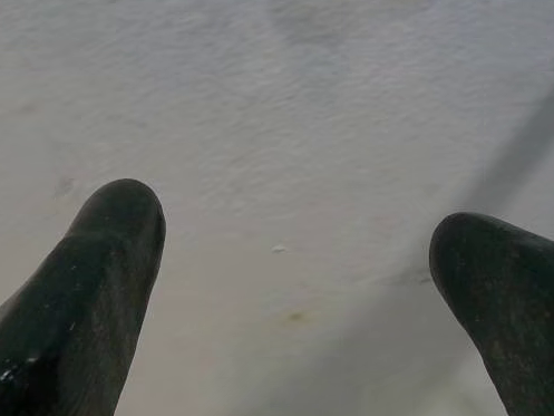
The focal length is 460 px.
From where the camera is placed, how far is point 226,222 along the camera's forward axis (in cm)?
19.5

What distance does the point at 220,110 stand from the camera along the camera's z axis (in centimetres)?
15.9

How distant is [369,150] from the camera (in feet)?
0.583

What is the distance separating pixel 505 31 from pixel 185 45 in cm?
10.6

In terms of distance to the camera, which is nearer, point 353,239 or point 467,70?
point 467,70

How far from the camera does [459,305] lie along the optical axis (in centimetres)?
9.4

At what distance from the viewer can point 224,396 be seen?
11.56 inches

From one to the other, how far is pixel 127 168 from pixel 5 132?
4.3cm

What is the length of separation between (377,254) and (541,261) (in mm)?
144

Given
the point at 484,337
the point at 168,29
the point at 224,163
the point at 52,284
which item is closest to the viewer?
the point at 52,284

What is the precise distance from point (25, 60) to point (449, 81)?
14.2 centimetres

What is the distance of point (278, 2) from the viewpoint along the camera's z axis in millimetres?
137

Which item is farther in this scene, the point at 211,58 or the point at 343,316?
the point at 343,316

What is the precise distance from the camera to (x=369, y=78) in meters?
0.157

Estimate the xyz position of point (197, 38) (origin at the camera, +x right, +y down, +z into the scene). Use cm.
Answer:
(-2.5, -5.3, 14.1)

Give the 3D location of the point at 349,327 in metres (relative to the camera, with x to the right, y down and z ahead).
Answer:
(0.040, 0.066, 0.254)

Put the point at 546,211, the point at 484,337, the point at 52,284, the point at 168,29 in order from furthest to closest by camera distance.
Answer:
the point at 546,211 → the point at 168,29 → the point at 484,337 → the point at 52,284

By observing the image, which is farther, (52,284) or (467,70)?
(467,70)

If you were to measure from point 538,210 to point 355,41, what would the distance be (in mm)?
123

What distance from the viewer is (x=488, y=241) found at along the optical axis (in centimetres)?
8.5

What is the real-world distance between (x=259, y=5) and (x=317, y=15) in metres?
0.019

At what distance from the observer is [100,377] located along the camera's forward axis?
6.8cm

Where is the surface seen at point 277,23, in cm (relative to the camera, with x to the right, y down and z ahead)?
(0.0, -5.8, 14.1)
